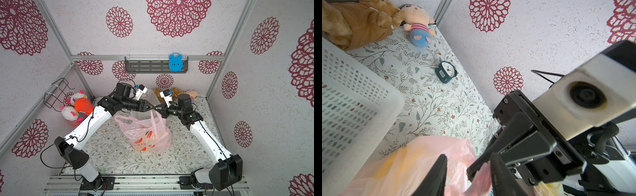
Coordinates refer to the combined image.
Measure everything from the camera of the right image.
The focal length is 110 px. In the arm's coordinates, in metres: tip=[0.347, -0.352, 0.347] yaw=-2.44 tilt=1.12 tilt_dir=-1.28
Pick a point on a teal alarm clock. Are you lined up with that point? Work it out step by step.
Teal alarm clock: at (447, 72)
Spot straight below the gripper: (398, 160)
Error right in the picture ≈ 0.090 m
Error up in the picture ≈ 0.327 m
Picture right, in the arm's axes = (cos(yaw), sin(yaw)) = (cos(-2.44), sin(-2.44)) = (-0.764, -0.645)
Picture up, in the arm's axes = (-sin(yaw), cos(yaw)) = (0.645, -0.764)
Move = error right × picture right + error up × picture up = 0.090 × (-0.764, -0.645) + 0.327 × (0.645, -0.764) = (0.142, -0.308) m
New position = tip + move = (0.347, -0.352) + (0.142, -0.308) = (0.489, -0.660) m
Length of the move = √(0.142² + (-0.308)²) = 0.339 m
Lined up (within 0.02 m)? 0.339 ≥ 0.02, so no
